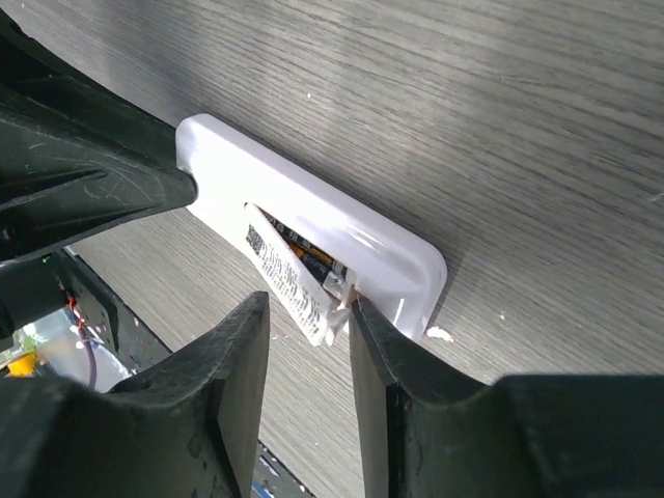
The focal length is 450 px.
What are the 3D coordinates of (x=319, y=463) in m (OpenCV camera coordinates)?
(-0.008, 0.130, 0.271)

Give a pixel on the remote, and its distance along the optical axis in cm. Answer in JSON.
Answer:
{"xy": [331, 208], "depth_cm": 15.6}

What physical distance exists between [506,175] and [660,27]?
4.5cm

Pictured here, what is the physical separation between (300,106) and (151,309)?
247 millimetres

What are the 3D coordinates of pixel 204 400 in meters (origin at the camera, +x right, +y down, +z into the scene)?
(-0.018, 0.022, 0.064)

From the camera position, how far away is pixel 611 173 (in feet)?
0.357

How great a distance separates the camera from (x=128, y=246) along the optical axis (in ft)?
1.065

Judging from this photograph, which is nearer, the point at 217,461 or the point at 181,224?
the point at 217,461

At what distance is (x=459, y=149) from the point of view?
13.1cm

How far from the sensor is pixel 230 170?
17.5cm

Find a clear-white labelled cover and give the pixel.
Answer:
(284, 272)

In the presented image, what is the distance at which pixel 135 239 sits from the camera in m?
0.309

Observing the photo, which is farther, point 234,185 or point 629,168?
point 234,185

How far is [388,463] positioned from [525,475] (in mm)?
41

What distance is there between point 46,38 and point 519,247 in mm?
301

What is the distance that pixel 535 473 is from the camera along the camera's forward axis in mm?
32

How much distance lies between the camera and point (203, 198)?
19.0 cm

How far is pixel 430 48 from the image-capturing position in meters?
0.124

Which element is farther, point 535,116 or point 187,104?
point 187,104
